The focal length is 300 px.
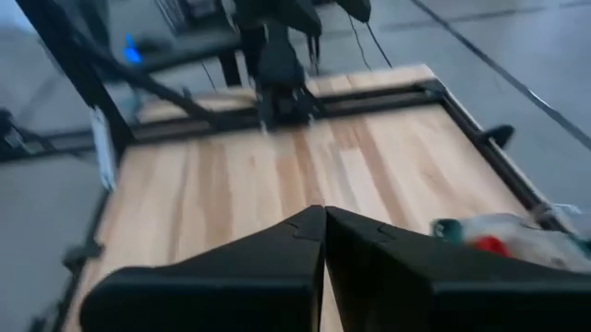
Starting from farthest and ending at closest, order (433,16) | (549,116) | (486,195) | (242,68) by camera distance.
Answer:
(433,16) > (549,116) > (242,68) > (486,195)

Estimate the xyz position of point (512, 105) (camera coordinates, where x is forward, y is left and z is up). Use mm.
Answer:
(2043, -1487, 426)

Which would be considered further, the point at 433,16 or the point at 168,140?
the point at 433,16

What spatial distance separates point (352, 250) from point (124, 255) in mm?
517

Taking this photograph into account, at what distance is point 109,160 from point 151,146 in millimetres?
93

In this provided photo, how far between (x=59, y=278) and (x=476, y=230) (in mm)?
598

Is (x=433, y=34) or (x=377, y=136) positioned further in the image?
(x=433, y=34)

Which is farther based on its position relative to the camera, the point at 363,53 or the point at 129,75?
the point at 363,53

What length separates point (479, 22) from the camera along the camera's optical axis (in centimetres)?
294.0

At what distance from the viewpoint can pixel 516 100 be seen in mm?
2080

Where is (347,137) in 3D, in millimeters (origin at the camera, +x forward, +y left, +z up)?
(641, -111, 63)

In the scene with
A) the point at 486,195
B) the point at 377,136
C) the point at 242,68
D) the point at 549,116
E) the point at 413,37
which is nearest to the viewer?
the point at 486,195

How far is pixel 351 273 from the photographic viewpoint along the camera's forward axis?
7.5cm

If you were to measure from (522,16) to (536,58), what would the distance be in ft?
2.87

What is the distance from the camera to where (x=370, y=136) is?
0.64m

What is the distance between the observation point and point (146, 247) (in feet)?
1.61

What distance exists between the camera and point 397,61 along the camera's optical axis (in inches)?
99.10

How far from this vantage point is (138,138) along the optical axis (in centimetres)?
65.8

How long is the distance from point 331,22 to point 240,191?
3035 millimetres

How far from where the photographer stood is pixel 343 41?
2.83m

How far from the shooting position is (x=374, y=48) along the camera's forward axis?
2.70 metres

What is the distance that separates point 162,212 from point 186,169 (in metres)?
0.11

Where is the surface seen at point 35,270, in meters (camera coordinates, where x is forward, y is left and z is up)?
(0.484, 0.423, -0.168)
